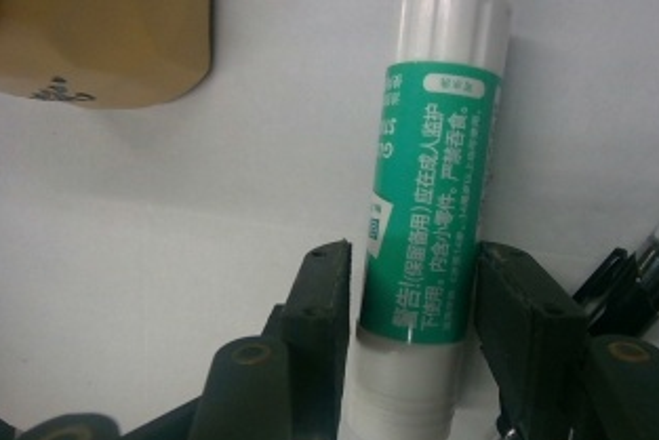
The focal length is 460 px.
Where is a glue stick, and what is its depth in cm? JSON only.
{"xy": [445, 74], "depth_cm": 7.4}
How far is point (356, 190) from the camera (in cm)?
12.6
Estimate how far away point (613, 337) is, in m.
0.069
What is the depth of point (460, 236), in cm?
8.0
